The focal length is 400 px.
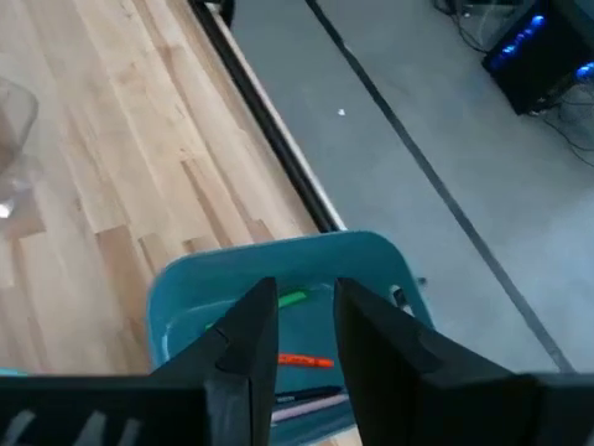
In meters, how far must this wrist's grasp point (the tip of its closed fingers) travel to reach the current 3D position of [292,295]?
0.40

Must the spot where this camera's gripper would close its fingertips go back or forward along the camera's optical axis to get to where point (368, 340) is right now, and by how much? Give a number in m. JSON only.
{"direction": "back", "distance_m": 0.031}

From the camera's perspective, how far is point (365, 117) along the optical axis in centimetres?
217.1

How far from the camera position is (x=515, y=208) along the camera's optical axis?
2.28 metres

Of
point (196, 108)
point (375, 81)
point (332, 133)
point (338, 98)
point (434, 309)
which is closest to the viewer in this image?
point (196, 108)

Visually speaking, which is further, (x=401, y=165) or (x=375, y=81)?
(x=375, y=81)

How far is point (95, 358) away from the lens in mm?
396

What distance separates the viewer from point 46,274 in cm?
41.3

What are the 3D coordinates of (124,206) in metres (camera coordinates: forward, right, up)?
(0.482, -0.213, 0.021)

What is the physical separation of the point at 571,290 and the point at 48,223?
2.43 meters

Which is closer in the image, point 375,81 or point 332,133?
point 332,133

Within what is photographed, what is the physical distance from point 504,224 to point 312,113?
3.844 feet

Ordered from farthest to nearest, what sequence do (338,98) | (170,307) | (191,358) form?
1. (338,98)
2. (170,307)
3. (191,358)

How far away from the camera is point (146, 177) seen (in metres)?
0.51

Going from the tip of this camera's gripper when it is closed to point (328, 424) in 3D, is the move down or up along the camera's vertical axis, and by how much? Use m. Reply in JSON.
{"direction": "down", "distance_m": 0.197}

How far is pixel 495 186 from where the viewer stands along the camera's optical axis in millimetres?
2300

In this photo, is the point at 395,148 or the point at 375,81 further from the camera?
the point at 375,81

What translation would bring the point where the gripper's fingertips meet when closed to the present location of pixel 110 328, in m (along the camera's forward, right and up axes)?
(0.305, -0.202, -0.094)

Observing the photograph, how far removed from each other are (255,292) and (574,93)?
3795 mm

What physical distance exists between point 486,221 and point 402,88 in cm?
90.2

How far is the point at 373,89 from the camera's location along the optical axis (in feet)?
7.54

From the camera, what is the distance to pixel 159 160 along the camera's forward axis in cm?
52.9

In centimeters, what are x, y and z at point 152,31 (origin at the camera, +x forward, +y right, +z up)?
(63.1, -23.2, 30.8)

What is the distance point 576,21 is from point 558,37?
10.3 cm

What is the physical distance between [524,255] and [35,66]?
224.7 centimetres

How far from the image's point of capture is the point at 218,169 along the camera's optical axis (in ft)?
1.83

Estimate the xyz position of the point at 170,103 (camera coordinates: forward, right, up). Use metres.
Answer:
(0.579, -0.187, 0.176)
